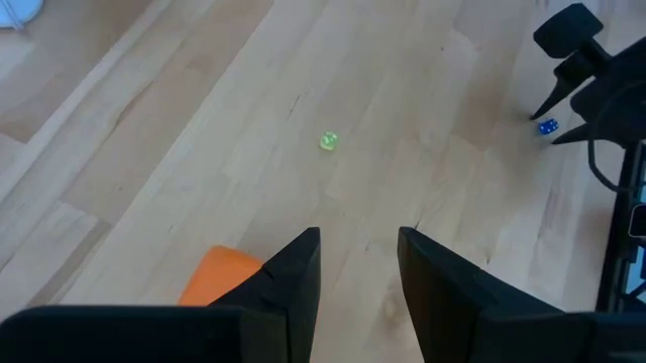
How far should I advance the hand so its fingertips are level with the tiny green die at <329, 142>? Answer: Roughly 21.8 centimetres.
